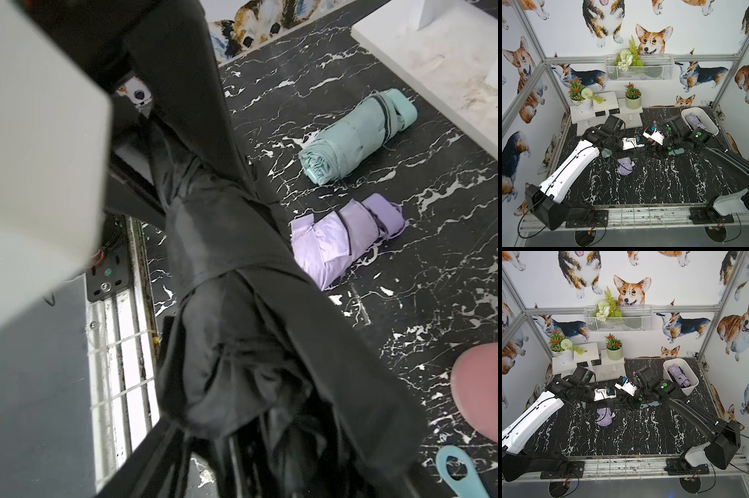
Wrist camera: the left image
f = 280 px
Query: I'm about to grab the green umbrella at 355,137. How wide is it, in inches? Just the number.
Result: 2.2
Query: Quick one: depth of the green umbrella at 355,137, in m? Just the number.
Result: 0.344
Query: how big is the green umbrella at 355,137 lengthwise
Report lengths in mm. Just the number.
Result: 168
